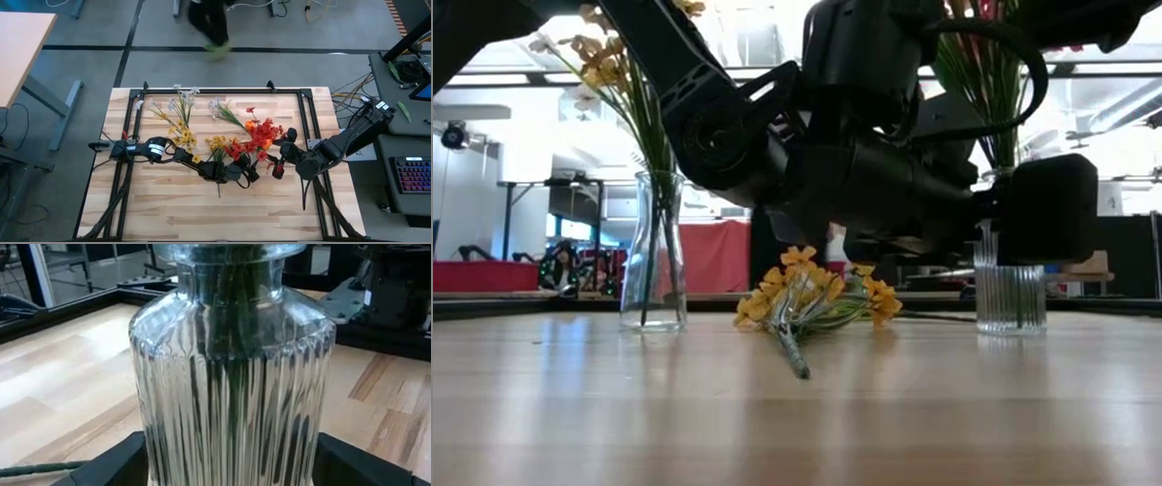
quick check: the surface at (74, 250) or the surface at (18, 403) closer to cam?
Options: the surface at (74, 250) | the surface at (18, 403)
the surface at (18, 403)
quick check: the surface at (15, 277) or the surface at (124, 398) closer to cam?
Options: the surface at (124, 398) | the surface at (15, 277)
the surface at (124, 398)
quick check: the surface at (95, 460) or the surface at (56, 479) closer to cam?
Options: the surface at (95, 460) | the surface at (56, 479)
the surface at (95, 460)
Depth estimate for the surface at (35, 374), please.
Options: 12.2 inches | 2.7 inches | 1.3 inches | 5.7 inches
12.2 inches
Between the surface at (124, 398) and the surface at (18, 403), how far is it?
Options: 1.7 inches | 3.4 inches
3.4 inches
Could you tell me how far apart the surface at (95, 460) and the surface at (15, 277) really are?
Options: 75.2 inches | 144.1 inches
144.1 inches
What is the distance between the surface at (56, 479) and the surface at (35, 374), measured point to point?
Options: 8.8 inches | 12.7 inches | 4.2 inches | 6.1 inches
6.1 inches
